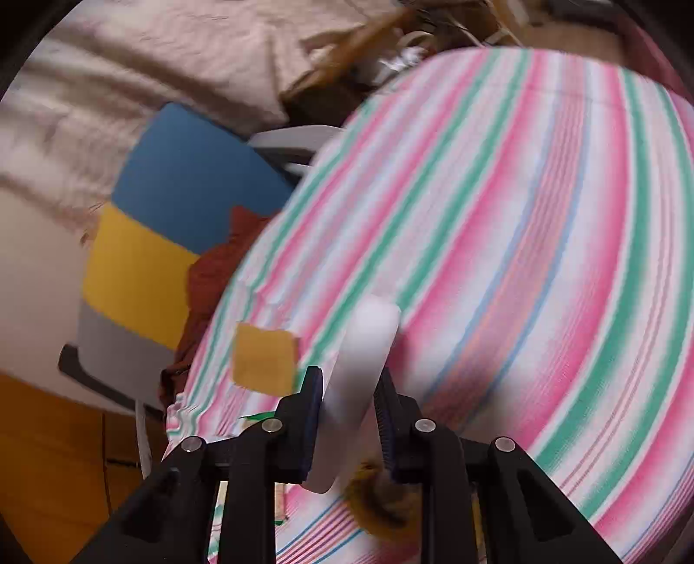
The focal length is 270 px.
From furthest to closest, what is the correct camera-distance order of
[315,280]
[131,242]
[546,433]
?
[131,242]
[315,280]
[546,433]

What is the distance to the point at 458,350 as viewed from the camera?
0.484 feet

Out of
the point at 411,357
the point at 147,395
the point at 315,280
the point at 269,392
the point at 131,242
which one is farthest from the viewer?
the point at 147,395

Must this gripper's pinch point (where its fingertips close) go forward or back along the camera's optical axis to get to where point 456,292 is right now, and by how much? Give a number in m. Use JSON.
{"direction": "forward", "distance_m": 0.030}

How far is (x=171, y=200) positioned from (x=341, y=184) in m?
0.66

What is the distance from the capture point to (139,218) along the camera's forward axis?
0.61 meters

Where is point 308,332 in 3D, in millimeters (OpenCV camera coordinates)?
(-33, 24, 233)

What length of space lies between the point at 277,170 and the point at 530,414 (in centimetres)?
83.2

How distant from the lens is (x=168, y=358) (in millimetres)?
839

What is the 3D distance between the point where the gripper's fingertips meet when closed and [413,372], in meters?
0.05

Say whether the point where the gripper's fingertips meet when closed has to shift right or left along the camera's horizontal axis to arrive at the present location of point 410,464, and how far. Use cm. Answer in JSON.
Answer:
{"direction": "right", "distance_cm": 1.7}

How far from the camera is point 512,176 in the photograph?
0.15 meters

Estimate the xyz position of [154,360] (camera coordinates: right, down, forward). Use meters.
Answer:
(-0.737, 0.214, 0.817)

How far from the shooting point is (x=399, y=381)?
166mm

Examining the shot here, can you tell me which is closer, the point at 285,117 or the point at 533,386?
the point at 533,386

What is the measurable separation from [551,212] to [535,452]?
0.468 ft

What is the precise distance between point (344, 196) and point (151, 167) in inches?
28.56

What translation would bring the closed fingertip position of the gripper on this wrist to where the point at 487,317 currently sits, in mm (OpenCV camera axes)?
(81, -29, 12)

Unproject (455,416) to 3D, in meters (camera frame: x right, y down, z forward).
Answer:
(0.062, 0.064, 0.134)

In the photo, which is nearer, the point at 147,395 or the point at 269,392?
the point at 269,392

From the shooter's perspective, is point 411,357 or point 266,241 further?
point 266,241

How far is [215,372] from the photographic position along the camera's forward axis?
32.0cm

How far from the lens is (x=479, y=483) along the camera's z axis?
0.200 ft

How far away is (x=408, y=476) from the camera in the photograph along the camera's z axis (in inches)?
2.57

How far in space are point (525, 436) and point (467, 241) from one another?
0.416ft

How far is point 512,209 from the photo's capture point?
5.76 inches

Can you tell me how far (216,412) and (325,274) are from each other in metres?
0.23
